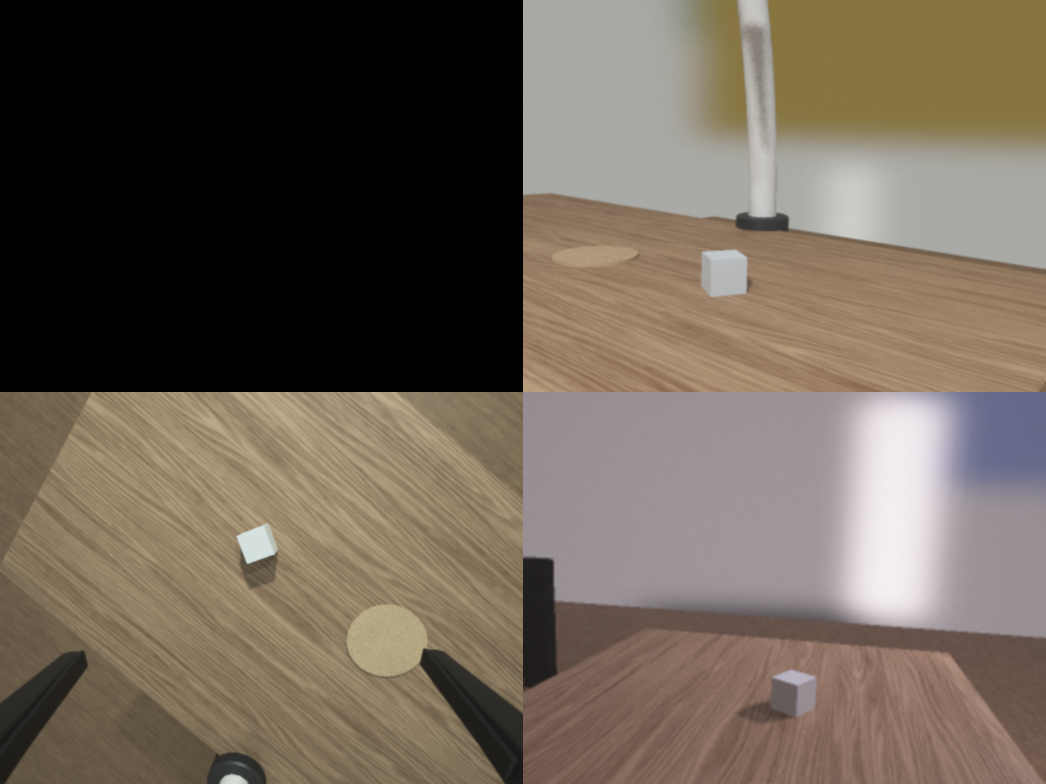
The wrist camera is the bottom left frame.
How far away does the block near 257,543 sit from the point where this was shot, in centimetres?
38.2 cm
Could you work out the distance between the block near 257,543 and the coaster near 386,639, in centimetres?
20.3 cm
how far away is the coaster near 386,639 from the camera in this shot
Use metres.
0.418 m
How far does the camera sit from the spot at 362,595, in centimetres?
41.2 cm
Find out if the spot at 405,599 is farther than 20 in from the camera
no
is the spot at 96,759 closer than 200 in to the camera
yes
